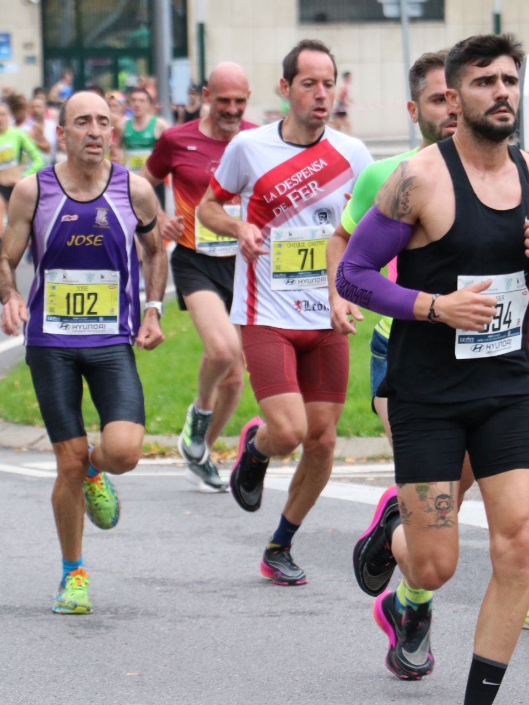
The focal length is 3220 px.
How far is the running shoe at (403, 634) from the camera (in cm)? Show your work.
Opposite edges: (394, 592), (399, 678)
True size across the view ≈ 30.0 cm
Size in pixels = √((399 − 394)² + (678 − 592)²) = 86 px
Distance = focal length × true size ÷ size in pixels = 3220 × 30.0 ÷ 86 = 1123.3 cm
